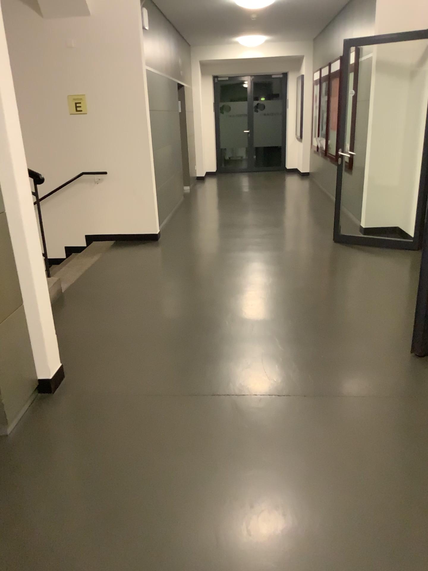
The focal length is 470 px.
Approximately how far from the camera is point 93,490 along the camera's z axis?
2.02 meters

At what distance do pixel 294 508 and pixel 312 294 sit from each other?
239 cm

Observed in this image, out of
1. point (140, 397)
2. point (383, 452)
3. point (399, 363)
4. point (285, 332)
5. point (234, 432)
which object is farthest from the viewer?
point (285, 332)

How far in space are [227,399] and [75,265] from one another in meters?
2.92

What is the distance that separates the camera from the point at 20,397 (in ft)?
8.11

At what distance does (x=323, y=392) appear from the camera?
8.69 ft

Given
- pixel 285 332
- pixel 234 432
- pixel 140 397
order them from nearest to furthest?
pixel 234 432 → pixel 140 397 → pixel 285 332

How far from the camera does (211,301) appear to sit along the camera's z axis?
4.03 metres

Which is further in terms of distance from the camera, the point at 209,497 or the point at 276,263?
the point at 276,263

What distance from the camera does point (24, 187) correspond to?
245 centimetres

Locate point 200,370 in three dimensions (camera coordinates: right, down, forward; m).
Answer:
(-0.08, 0.57, 2.95)

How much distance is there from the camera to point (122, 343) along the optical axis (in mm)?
3330

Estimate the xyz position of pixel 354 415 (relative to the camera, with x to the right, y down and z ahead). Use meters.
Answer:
(0.73, 0.70, 2.44)

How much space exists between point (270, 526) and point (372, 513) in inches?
16.2

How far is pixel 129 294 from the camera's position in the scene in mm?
4246

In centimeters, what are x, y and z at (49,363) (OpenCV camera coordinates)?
(-95, 49, 272)

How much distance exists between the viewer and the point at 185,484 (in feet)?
6.70

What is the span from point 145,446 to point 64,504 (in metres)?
0.46

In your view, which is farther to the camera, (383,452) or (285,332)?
(285,332)

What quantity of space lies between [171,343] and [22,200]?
1.40m

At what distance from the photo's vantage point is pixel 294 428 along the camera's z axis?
2.36 m

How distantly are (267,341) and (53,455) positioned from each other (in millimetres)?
1599

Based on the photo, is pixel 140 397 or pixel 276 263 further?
pixel 276 263
